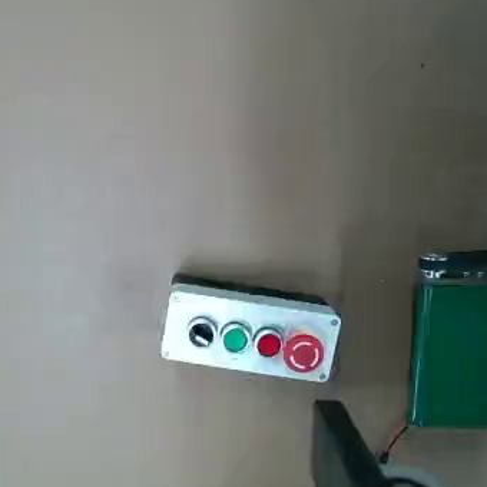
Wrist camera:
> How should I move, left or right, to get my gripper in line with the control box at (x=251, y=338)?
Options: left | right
right
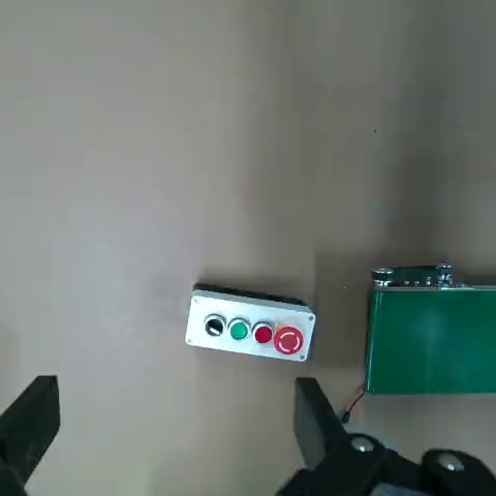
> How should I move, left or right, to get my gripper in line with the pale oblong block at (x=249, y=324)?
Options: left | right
right
